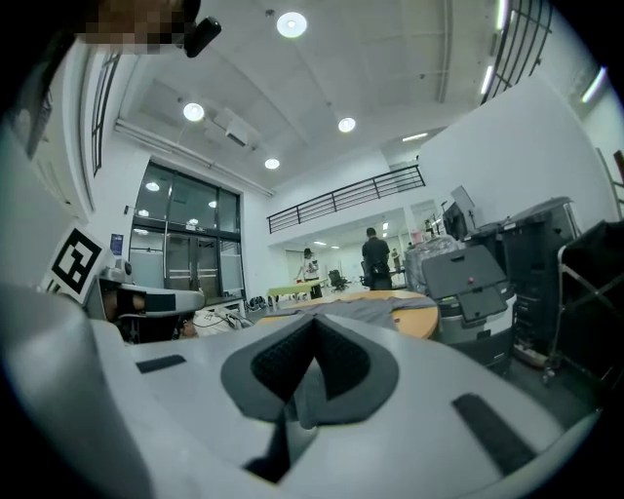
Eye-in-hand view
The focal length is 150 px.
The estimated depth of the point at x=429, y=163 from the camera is 9.7 ft.
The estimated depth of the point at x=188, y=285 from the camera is 10.8 ft.
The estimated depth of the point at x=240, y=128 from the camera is 10.8 ft.
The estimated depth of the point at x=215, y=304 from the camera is 5.2 ft.
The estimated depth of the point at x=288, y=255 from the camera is 23.8 ft.
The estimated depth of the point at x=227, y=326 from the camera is 3.8 ft.
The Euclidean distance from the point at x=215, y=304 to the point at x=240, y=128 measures 14.7 ft.
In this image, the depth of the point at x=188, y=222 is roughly 12.0 ft.
